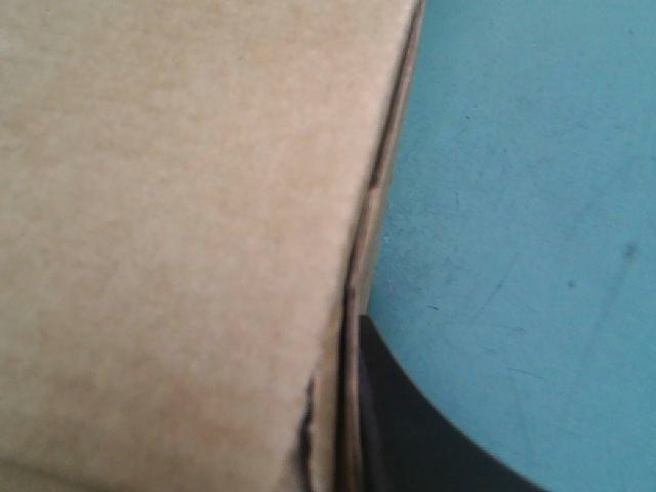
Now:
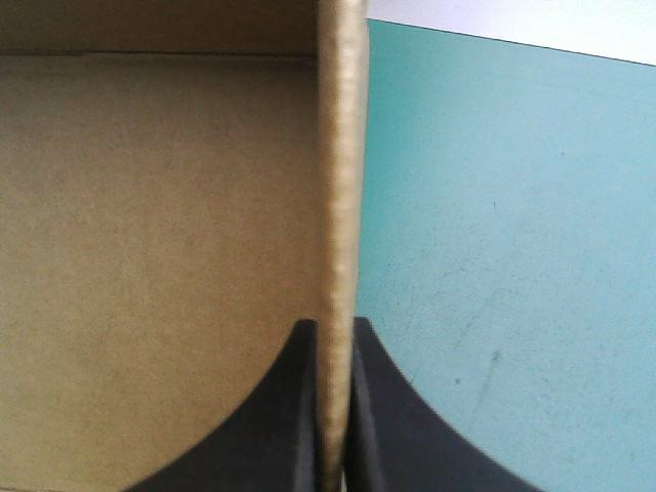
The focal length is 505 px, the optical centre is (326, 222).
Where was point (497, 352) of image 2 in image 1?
[632, 244]
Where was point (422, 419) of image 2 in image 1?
on the gripper
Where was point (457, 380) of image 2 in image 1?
[571, 283]
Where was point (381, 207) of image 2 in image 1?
[457, 33]
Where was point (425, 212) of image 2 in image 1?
[524, 42]
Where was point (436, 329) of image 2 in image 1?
[539, 210]
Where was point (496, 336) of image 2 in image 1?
[630, 223]
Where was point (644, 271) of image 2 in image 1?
out of view
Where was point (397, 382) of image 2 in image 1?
on the gripper
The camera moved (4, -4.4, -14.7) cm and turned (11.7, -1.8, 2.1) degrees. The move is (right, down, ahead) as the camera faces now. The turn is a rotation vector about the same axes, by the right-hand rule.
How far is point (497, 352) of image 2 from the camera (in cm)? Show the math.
Match in image 1: (632, 244)
Lens distortion: small
Without the rotation = (632, 244) rotated by (-11.7, 1.8, -2.1) degrees = (666, 339)
Shift in x = 666 − 497 = 169 px
Pixels from centre = 666 − 326 = 340 px
Depth = (focal length × move right − pixels from centre × move ahead) / shift = (505 × 4 − 340 × (-14.7)) / 169 = (2020 − (-4998)) / 169 = 7018 / 169 = 41.5 cm
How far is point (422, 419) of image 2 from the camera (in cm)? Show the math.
Match in image 1: it moves with the camera, so can't triangulate
Estimated depth ≈ 7.9 cm
